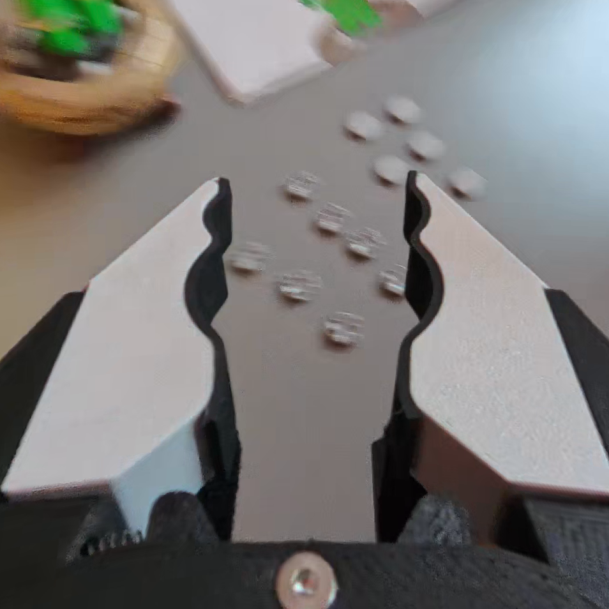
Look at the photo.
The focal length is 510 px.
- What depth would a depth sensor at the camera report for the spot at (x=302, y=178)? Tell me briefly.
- It's about 28.2 centimeters away.
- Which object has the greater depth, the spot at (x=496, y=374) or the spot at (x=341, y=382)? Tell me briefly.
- Farther: the spot at (x=341, y=382)
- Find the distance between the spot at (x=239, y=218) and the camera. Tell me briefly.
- 27.8 centimeters.
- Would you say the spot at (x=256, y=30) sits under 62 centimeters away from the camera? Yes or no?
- Yes.
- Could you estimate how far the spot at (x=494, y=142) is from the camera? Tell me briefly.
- Estimated at 28.7 centimeters.
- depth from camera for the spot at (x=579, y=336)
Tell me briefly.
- It's about 8.3 centimeters away.
